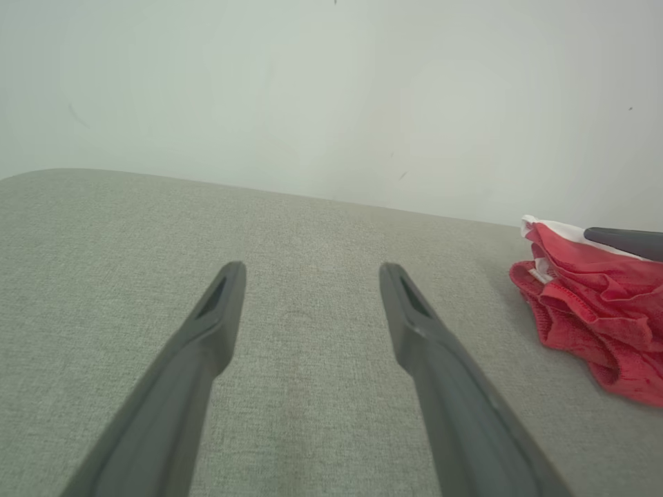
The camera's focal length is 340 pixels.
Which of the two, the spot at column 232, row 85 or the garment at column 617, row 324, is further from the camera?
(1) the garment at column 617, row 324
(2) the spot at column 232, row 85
2
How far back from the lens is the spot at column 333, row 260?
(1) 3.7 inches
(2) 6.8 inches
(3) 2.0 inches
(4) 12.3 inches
4
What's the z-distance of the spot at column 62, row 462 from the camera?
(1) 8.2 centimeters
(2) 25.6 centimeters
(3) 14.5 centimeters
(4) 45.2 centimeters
3
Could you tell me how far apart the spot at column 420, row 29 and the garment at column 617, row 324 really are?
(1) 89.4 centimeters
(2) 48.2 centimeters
2
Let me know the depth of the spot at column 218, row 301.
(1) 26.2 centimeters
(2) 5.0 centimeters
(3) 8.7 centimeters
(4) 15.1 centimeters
3
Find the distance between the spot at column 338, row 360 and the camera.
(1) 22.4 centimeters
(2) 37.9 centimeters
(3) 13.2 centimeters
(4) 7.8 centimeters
1
